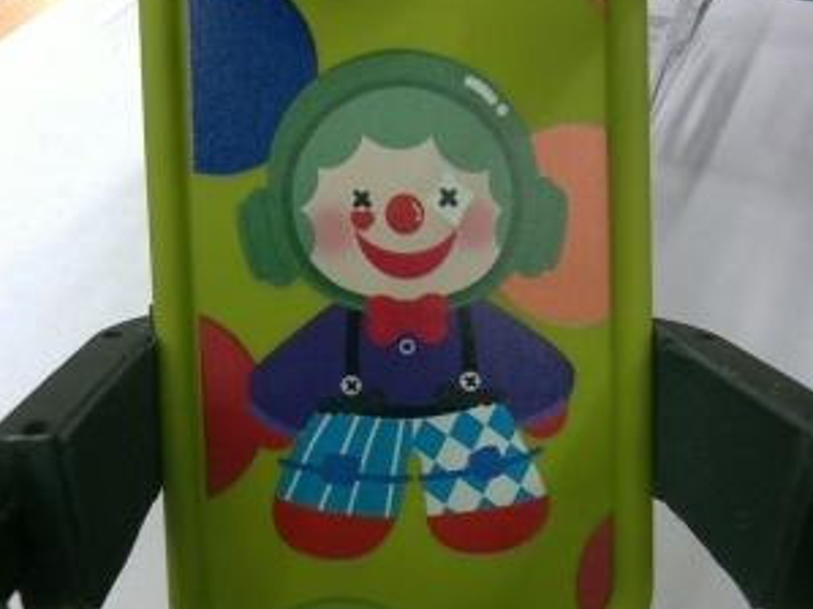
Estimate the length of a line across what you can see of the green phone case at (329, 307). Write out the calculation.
Physical size ~ 6.8 cm
Endpoints: (156, 307), (648, 307)
Apparent size = 648 - 156 = 492 px
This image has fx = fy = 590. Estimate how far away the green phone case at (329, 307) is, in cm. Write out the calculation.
Depth = focal length * physical size / apparent size = 590 * 6.8 / 492 = 8.2 cm
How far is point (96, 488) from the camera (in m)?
0.066
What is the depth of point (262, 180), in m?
0.080
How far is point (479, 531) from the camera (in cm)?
8.3
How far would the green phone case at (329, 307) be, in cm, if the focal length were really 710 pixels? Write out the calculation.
Depth = focal length * physical size / apparent size = 710 * 6.8 / 492 = 9.8 cm
